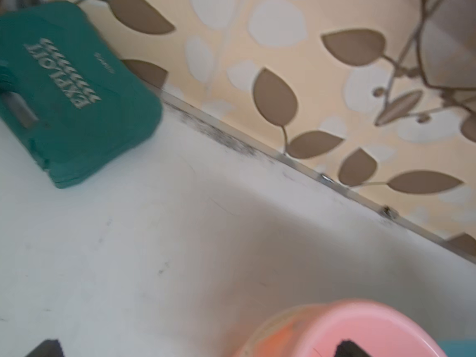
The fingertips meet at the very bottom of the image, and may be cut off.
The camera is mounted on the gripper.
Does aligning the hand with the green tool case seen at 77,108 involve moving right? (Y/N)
N

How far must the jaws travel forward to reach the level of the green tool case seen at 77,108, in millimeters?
about 321 mm

